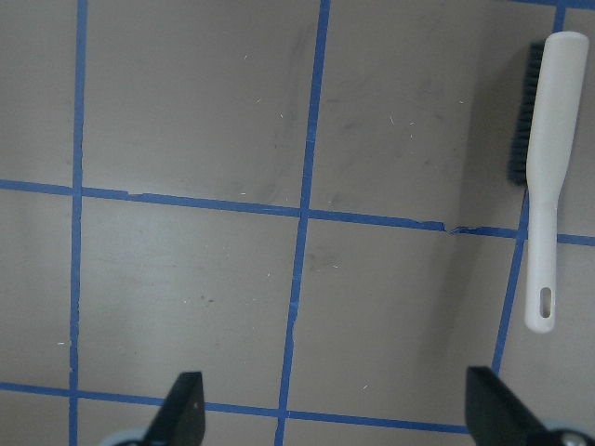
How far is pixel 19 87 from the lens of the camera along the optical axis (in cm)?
44.3

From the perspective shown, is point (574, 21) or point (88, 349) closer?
point (574, 21)

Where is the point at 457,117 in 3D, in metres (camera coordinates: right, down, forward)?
(0.164, -0.111, 0.446)

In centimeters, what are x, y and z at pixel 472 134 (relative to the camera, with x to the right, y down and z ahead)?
(18.1, -9.4, 44.9)

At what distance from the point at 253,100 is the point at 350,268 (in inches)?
8.09

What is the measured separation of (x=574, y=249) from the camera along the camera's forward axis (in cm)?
47.0

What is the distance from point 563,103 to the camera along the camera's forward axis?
0.390 meters

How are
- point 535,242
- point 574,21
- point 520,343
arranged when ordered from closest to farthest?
point 535,242
point 574,21
point 520,343

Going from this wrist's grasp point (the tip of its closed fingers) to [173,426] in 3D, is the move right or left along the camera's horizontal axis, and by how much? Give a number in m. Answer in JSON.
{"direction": "left", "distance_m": 0.045}

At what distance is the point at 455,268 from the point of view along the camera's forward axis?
1.554 feet

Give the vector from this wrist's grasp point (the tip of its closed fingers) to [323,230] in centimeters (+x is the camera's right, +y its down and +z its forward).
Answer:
(1.5, -5.1, 30.7)

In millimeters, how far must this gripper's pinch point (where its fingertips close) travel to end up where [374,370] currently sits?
360

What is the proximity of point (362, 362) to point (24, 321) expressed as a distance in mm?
386

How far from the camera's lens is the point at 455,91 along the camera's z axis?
44.1cm

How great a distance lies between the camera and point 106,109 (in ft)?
1.463

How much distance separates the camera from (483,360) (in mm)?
492

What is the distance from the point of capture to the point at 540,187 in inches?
15.80

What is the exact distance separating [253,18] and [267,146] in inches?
4.99

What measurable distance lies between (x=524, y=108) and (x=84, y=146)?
45.9 centimetres

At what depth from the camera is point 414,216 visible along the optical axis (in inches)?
18.27

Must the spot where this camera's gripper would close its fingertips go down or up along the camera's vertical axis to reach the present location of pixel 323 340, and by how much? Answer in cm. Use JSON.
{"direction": "down", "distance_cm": 7.4}

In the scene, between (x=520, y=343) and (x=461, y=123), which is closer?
(x=461, y=123)

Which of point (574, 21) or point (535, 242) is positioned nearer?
point (535, 242)

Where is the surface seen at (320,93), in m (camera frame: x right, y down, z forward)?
(0.022, -0.135, 0.442)

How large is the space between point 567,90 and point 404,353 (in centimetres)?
31.2

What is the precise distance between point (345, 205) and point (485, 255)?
0.537 feet

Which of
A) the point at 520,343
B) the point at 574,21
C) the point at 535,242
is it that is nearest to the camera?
the point at 535,242
